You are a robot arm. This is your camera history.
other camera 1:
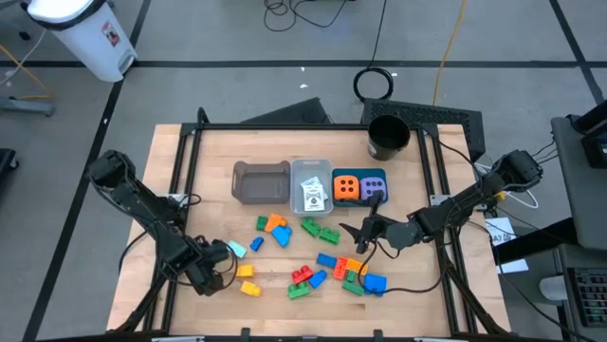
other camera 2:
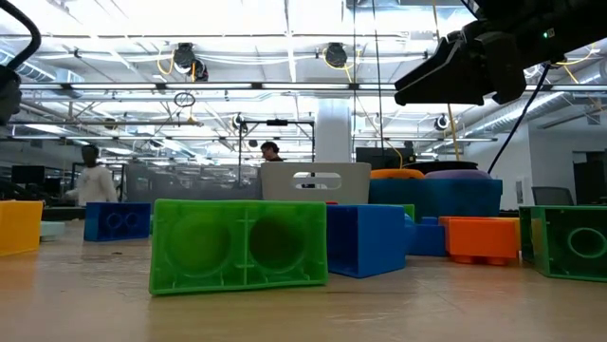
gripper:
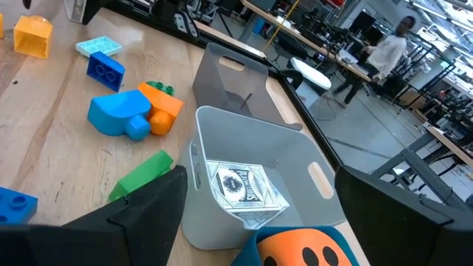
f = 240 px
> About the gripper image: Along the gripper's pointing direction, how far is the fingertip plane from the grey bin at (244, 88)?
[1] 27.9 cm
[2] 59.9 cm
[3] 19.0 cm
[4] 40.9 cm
4
